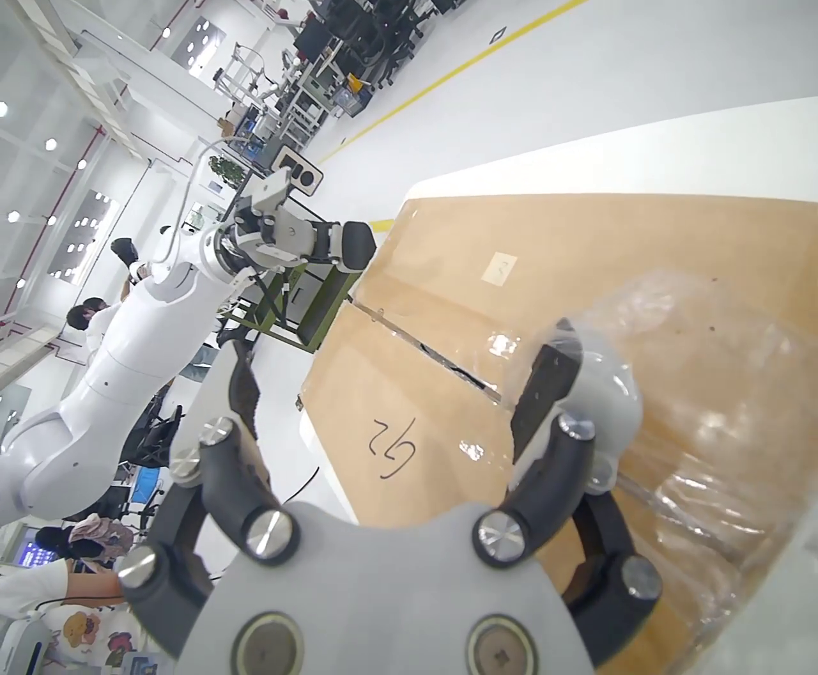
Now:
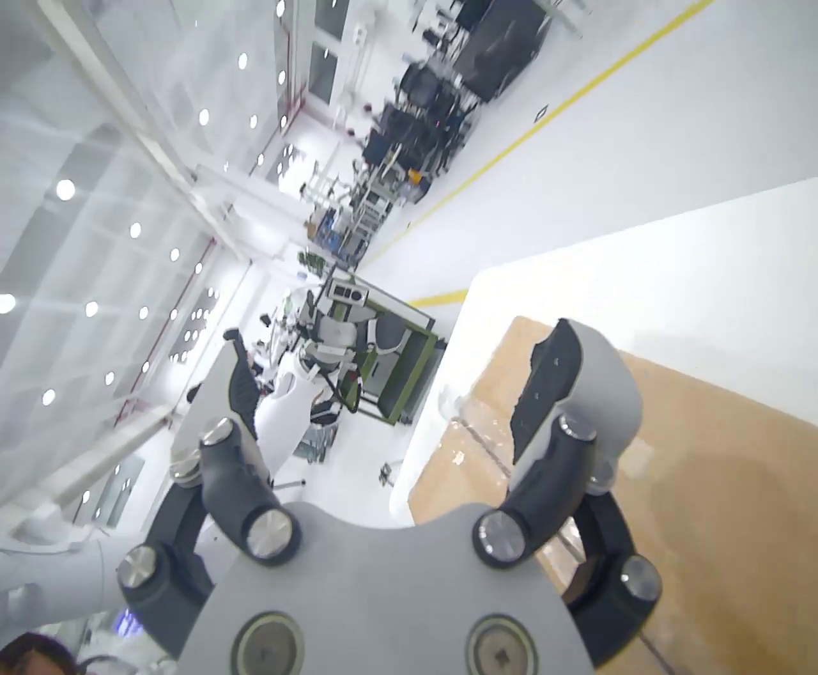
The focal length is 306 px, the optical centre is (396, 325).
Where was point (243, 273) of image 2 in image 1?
[140, 176]
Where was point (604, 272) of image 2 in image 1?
[551, 183]
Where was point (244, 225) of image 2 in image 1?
[141, 115]
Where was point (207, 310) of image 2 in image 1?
[95, 220]
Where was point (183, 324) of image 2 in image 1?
[64, 232]
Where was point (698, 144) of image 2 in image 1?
[646, 95]
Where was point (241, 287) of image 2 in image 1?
[138, 193]
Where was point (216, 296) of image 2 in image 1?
[105, 201]
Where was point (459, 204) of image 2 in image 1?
[402, 124]
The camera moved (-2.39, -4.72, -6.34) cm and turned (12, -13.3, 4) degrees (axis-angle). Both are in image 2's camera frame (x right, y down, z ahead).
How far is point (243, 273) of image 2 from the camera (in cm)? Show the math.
Same point in image 1: (140, 176)
Lens distortion: too large to triangulate
Depth ~ 656.0 cm
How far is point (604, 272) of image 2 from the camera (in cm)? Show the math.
Same point in image 1: (551, 183)
Lens distortion: too large to triangulate
Depth ~ 42.2 cm
